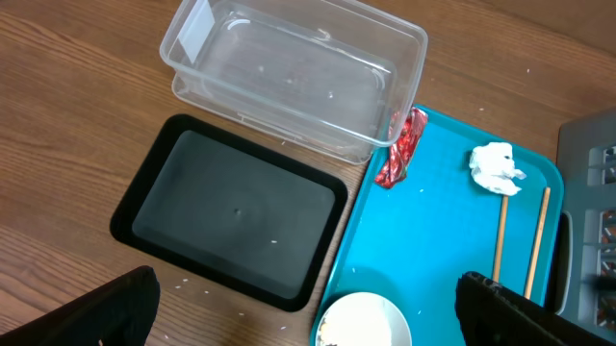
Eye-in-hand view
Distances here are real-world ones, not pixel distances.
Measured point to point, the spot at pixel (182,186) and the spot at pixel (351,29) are 33.9 centimetres apart.
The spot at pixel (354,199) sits 46.0 centimetres from the camera.
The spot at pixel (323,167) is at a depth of 46.9 centimetres.
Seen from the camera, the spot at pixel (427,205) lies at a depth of 47.2 centimetres.
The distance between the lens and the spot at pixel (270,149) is 46.6 centimetres.
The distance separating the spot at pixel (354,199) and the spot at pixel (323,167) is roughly 6.5 centimetres.
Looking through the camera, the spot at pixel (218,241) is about 42.8 centimetres away.
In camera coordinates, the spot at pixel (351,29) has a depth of 46.6 centimetres.
